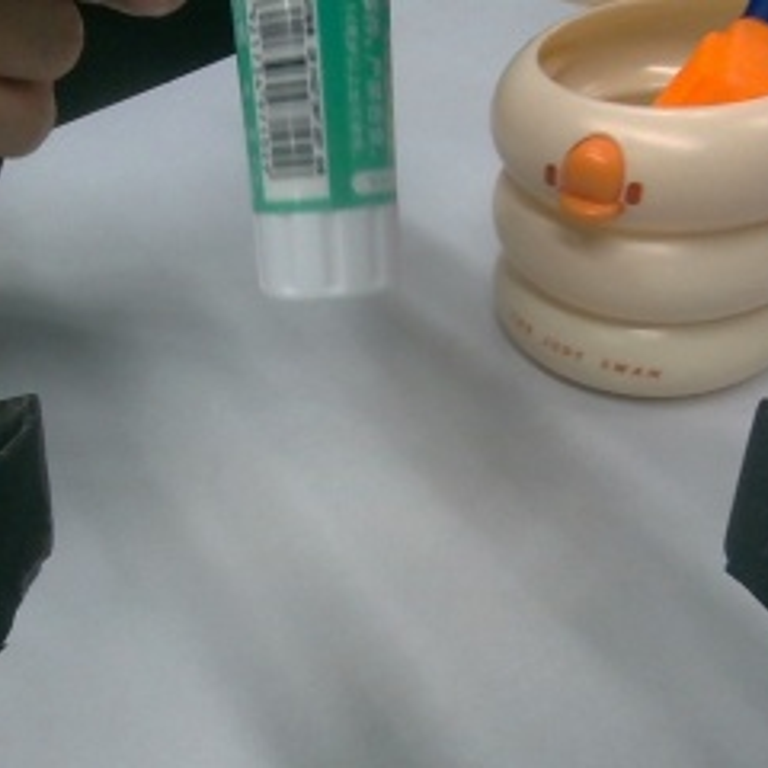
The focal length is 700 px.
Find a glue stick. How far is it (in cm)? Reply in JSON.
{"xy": [315, 43], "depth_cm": 10.6}
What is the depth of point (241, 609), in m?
0.208
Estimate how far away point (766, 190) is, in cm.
17.1
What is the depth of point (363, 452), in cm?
24.1
